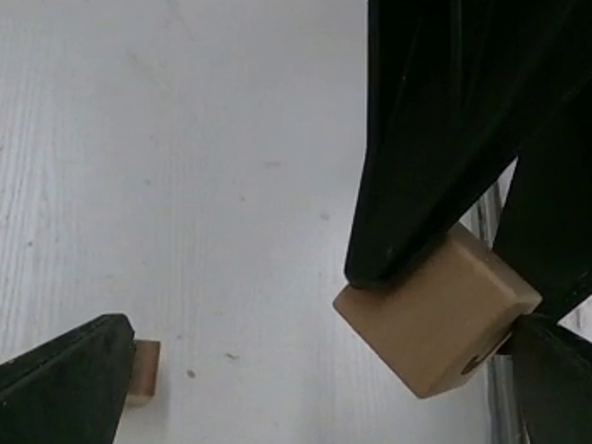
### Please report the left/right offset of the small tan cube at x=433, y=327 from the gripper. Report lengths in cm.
2.4 right

